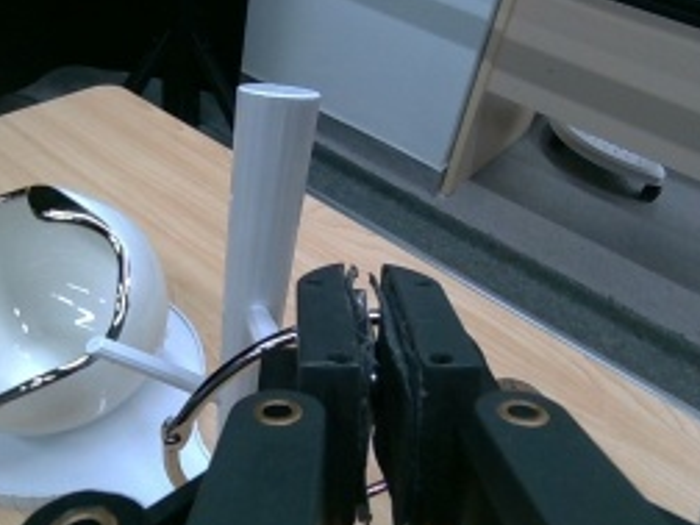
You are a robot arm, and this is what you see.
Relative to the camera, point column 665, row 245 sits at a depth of 1.7 metres.
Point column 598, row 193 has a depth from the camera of 1.9 metres.
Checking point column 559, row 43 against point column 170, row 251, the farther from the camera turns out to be point column 559, row 43.
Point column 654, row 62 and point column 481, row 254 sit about 0.6 metres from each other.
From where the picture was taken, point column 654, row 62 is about 1.3 metres away.
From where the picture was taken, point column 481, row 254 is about 1.6 metres away.
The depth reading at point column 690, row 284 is 1.6 metres.
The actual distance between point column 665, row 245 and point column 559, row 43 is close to 0.7 metres.
